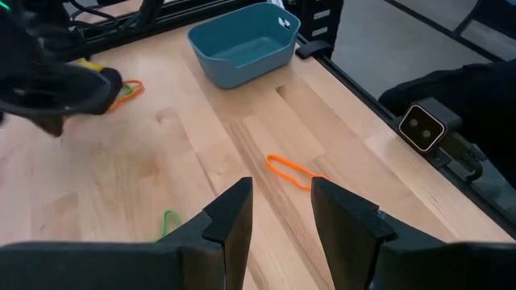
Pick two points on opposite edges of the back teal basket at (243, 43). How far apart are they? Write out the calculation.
Real size ≈ 15.9 cm
Edge pixels: (200, 63), (298, 19)
Size in pixels = √((298 − 200)² + (63 − 19)²) = 107 px
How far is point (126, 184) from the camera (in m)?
0.300
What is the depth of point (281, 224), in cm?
26.2
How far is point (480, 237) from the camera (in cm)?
24.3
